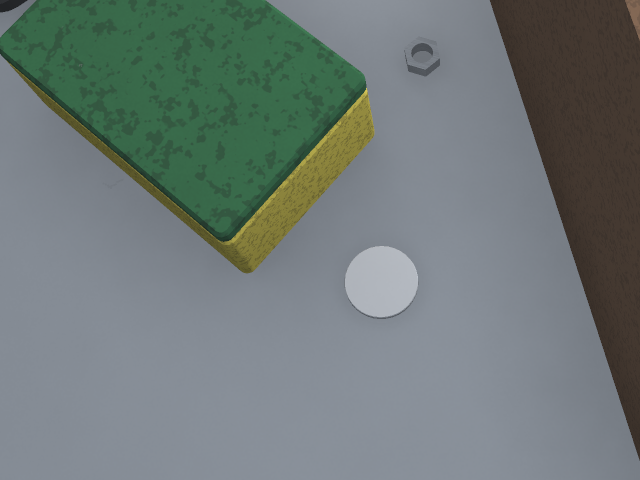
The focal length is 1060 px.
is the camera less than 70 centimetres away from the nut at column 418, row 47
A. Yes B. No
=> A. Yes
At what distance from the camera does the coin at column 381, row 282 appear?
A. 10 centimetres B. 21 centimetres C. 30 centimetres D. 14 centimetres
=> C. 30 centimetres
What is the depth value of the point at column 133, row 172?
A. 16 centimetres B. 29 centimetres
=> B. 29 centimetres
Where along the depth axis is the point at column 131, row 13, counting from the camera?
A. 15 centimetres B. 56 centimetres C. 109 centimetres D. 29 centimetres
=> D. 29 centimetres
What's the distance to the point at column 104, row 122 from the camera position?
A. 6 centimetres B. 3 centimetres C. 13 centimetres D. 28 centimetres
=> D. 28 centimetres
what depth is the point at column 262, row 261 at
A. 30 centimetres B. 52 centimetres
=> A. 30 centimetres
